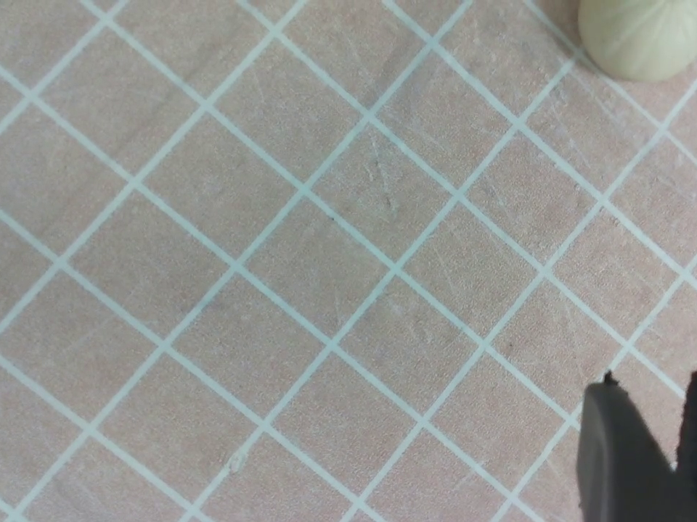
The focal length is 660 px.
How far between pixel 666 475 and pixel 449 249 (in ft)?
0.593

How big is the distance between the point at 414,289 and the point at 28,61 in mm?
169

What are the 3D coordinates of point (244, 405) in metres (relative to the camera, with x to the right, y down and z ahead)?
(-0.040, 0.056, 0.258)

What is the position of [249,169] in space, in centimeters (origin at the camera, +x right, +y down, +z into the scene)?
(-3.9, -3.6, 26.1)

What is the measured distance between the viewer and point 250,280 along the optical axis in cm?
25.9

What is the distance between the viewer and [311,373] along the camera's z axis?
0.261 metres

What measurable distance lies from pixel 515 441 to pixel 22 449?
18.9 cm

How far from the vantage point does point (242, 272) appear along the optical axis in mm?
259

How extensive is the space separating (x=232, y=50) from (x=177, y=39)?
21mm

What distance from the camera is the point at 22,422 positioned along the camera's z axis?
249mm

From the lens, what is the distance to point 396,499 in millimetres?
262

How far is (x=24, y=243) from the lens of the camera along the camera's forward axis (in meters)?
0.252

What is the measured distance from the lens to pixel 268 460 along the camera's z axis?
258mm

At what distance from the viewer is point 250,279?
25.9cm

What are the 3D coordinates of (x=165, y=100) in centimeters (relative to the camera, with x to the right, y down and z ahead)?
(-7.0, -6.2, 25.8)

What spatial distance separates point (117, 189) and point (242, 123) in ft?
0.175

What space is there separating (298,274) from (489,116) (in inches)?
4.05

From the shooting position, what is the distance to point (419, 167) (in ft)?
0.880
